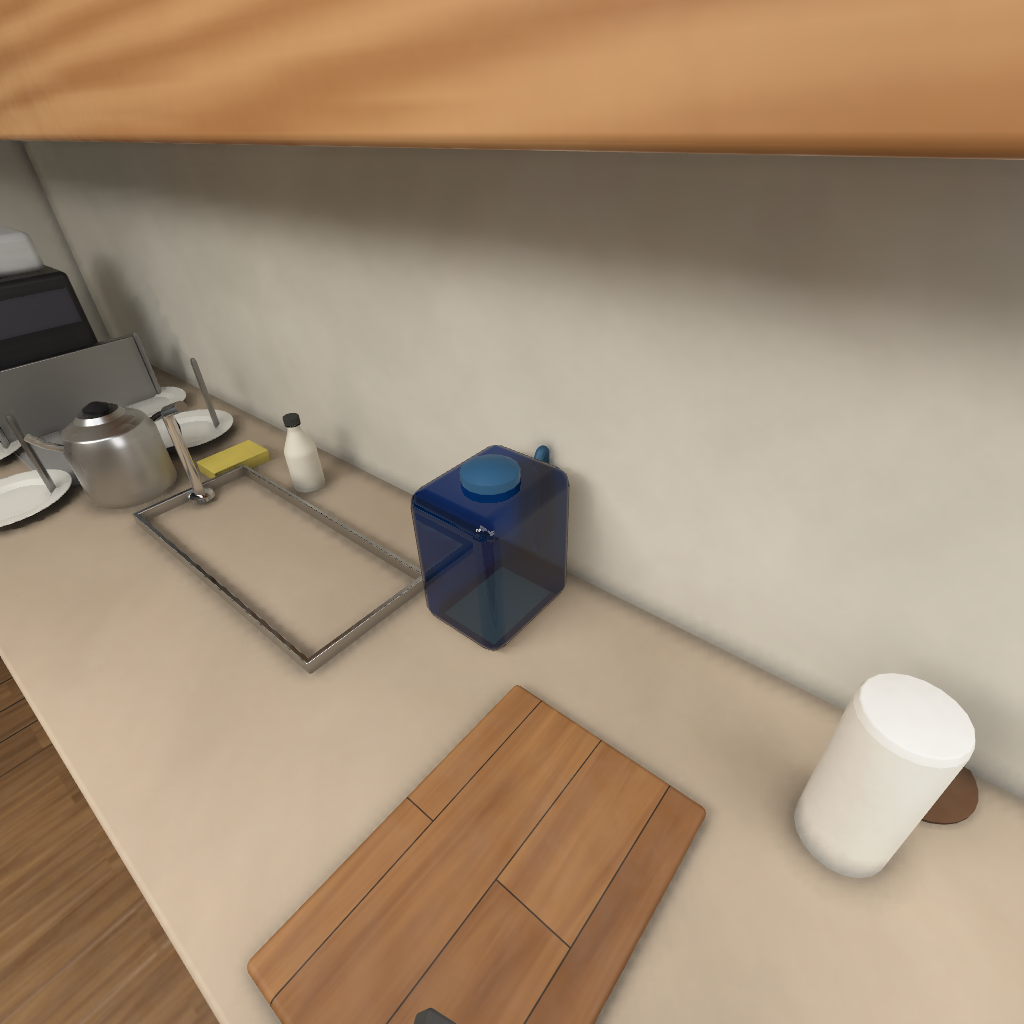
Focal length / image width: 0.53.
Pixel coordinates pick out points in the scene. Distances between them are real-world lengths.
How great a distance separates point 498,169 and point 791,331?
43.5 cm

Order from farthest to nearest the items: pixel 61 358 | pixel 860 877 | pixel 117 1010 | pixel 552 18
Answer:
pixel 61 358
pixel 117 1010
pixel 860 877
pixel 552 18

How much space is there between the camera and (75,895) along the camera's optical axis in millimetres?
1465

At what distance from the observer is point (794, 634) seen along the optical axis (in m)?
0.800

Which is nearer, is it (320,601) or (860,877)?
(860,877)

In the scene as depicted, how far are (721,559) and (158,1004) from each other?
158.5 cm

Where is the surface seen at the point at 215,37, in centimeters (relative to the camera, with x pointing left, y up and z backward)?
(25.2, 40.4, -48.2)

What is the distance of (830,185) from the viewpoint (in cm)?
53.5

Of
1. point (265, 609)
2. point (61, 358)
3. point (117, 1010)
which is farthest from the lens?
point (61, 358)

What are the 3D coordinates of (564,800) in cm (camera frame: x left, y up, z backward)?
(-6.4, -35.4, -69.7)

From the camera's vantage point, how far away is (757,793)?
2.343 feet

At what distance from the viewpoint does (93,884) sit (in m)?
1.485

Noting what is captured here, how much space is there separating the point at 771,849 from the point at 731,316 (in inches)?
24.40

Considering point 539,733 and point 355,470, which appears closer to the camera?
point 539,733

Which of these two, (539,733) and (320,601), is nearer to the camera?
(539,733)

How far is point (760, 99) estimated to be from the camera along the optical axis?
0.862ft

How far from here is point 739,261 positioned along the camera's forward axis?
2.025ft

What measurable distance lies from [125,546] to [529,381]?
90.9 cm

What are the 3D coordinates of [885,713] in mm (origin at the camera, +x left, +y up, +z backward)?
(-352, -190, -535)

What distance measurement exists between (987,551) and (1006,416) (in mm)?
150

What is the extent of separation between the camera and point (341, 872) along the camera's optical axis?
63.9cm

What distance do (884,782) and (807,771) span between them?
21.6 centimetres

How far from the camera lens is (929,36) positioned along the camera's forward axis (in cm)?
22.0
